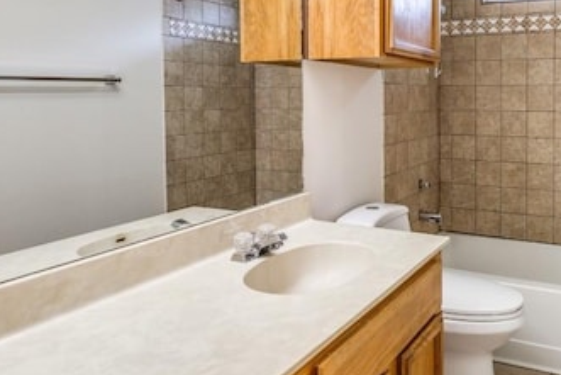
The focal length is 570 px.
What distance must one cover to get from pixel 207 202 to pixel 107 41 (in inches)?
20.0

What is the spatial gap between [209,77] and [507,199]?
96.3 inches

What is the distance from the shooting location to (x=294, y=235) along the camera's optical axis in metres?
1.82

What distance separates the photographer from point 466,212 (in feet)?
11.7

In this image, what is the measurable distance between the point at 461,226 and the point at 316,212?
5.88ft

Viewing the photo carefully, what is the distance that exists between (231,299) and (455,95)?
2709 millimetres

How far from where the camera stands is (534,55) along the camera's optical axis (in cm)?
325

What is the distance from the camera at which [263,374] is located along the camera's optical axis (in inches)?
35.0

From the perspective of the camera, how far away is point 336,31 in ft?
6.17

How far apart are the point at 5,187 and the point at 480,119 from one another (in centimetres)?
297

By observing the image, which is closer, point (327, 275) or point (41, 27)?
point (41, 27)

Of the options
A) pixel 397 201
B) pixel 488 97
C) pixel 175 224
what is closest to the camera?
pixel 175 224

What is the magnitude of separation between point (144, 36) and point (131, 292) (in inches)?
23.1

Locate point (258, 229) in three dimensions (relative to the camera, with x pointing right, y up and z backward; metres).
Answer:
(-0.06, -0.12, -1.62)

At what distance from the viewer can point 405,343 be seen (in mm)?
1434

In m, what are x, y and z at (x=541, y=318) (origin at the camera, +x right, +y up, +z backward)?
(1.20, -0.60, -2.52)

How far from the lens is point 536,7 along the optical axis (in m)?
3.21

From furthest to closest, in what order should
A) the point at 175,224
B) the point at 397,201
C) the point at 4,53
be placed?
1. the point at 397,201
2. the point at 175,224
3. the point at 4,53

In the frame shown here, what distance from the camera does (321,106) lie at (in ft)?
6.92

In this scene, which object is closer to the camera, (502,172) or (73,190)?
(73,190)

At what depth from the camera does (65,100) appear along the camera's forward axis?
3.90ft

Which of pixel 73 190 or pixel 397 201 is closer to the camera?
pixel 73 190

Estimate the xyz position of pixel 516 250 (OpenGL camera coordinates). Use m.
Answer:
(1.43, -0.38, -3.36)
